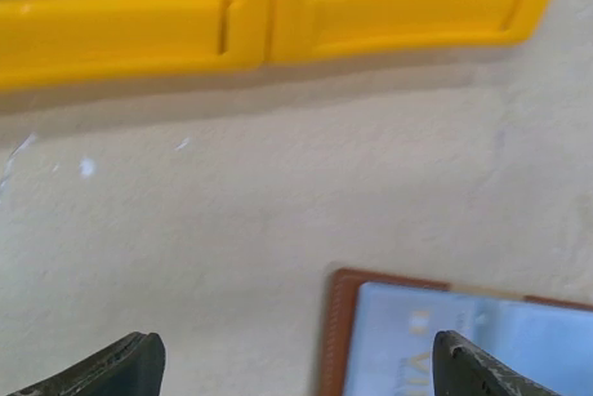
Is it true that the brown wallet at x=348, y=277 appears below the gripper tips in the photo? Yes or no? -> No.
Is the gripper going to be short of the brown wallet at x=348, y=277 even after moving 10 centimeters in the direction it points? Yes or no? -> no
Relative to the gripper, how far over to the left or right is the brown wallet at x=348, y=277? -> Just about 1.8 centimeters to the right.
